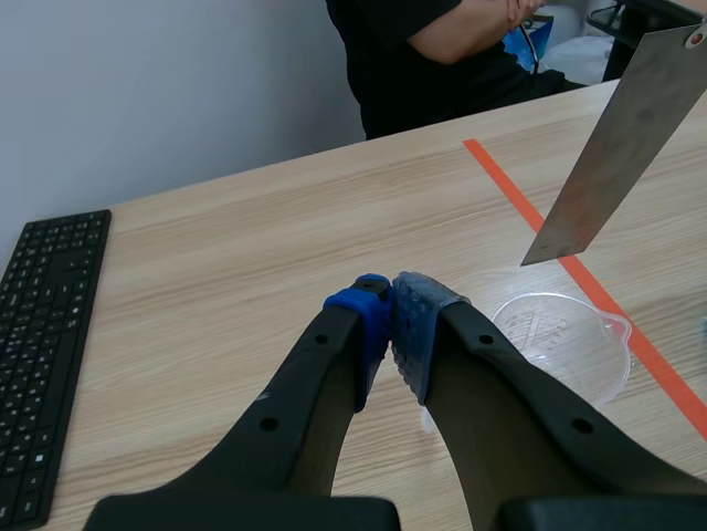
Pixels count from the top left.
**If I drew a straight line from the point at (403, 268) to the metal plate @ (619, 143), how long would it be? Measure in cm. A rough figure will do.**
around 31 cm

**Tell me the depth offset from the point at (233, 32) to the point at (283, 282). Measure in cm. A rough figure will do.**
around -33 cm

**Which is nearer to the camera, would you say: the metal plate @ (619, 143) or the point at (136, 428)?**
the metal plate @ (619, 143)

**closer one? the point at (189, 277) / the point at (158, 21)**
the point at (189, 277)

